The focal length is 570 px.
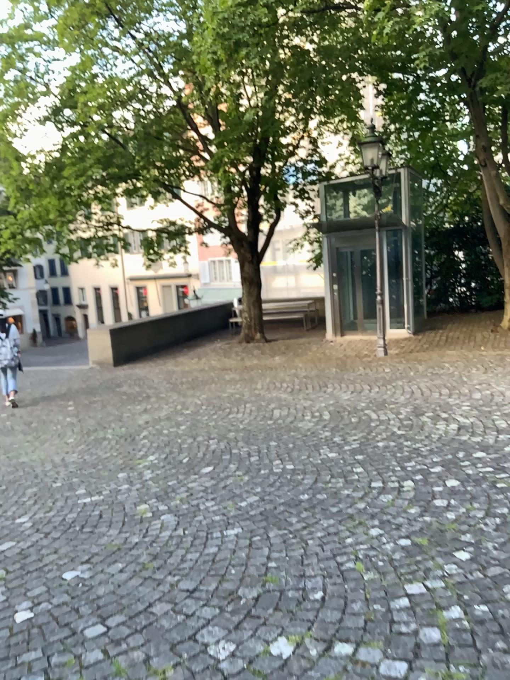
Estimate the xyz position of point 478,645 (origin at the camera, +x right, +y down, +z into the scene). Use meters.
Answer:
(0.78, 1.09, 1.98)

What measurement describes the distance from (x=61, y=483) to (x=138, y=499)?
0.93m

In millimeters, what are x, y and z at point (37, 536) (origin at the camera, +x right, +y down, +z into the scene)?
(-1325, 1248, 3479)

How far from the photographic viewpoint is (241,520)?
3307 millimetres

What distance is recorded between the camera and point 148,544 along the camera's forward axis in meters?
3.16

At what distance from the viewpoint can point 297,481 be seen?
152 inches

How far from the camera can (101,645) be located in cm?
224

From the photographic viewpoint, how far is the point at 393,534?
2.87 meters

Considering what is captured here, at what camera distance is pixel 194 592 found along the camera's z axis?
256 cm

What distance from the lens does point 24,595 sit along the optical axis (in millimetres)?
2744

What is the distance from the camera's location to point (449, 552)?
2617 millimetres

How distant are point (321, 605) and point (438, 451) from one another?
6.72 feet

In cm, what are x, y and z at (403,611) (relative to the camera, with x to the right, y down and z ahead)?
(58, 108, 221)

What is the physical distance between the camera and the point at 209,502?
369 cm

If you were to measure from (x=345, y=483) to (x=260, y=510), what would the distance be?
61 cm
